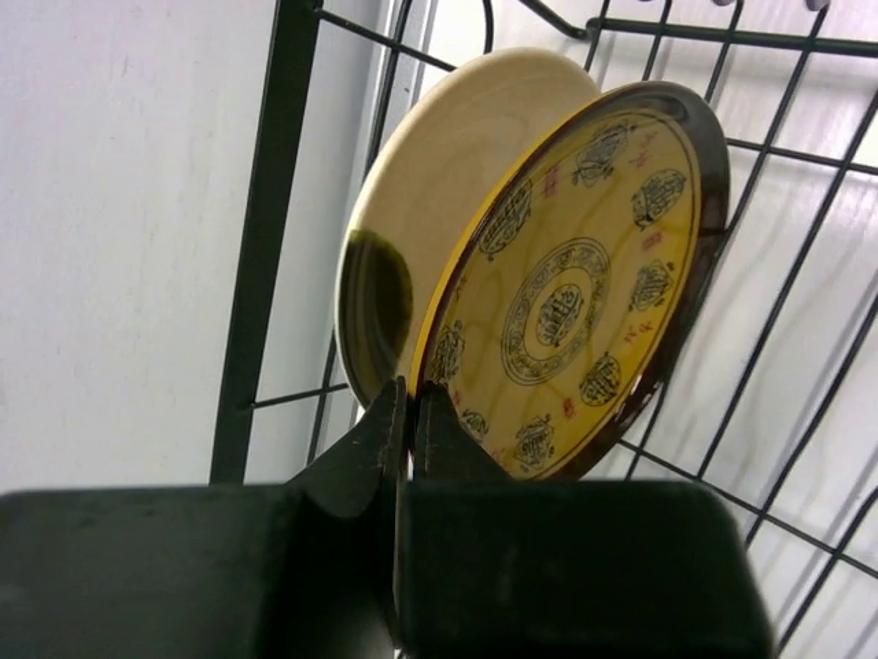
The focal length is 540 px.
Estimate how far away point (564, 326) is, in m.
0.187
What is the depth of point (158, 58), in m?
0.263
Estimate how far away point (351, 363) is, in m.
0.163
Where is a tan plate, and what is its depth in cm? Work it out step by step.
Pixel: (458, 140)
Endpoints: (337, 345), (539, 49)
Size in the image = √((539 - 337)² + (345 - 49)²) = 358 px
Real size ≈ 10.6 cm
Depth = focal length · real size / size in the image = 540 · 10.6 / 358 = 16.0 cm
